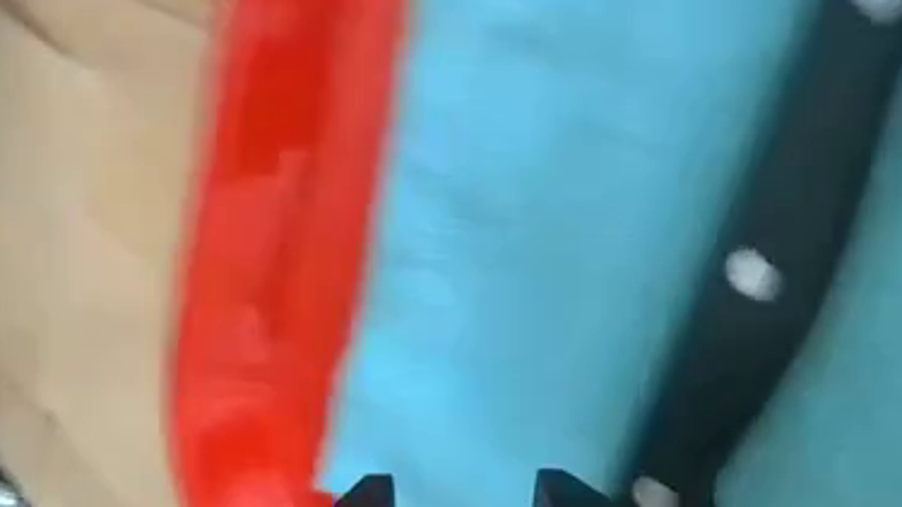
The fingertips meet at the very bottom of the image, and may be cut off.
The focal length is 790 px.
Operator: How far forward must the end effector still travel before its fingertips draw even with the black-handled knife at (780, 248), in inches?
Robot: 0.8 inches.
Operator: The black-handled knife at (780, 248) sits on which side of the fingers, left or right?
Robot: Right.
